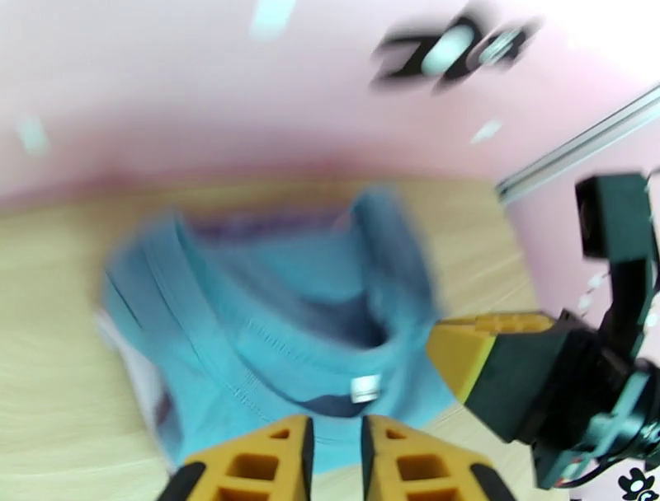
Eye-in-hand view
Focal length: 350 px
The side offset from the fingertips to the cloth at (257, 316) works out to forty-three millimetres to the left.
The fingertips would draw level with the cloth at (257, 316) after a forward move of ninety millimetres.
